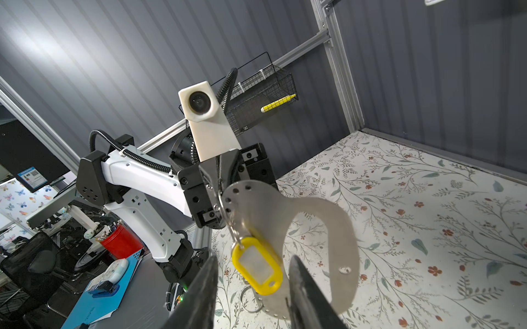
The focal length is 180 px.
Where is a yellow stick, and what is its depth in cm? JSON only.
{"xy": [282, 101], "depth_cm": 57.7}
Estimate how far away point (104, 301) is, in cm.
69.8
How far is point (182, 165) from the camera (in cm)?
27.4
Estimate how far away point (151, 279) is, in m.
0.678
